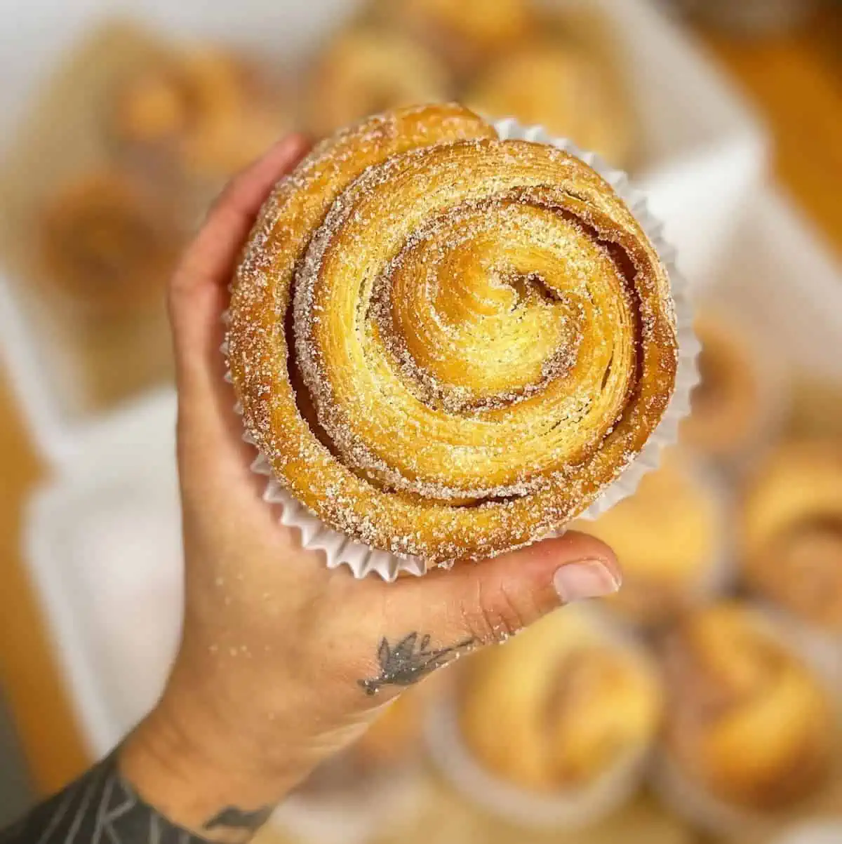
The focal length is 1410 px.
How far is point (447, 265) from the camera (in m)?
0.29
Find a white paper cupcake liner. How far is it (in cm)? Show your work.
Location: (610, 495)
Endpoints: (330, 563), (674, 259)
Size in the image = √((674 − 330)² + (563 − 259)²) = 459 px
True size ≈ 10.4 cm
Distance = focal length × true size / size in the image = 1410 × 10.4 / 459 = 31.9 cm
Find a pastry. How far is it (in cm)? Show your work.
Location: (447, 335)
Endpoints: (295, 173), (599, 490)
Size in the image = √((599 − 295)² + (490 − 173)²) = 439 px
True size ≈ 9.2 cm
Distance = focal length × true size / size in the image = 1410 × 9.2 / 439 = 29.5 cm
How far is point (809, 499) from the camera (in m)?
0.47
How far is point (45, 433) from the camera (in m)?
0.44
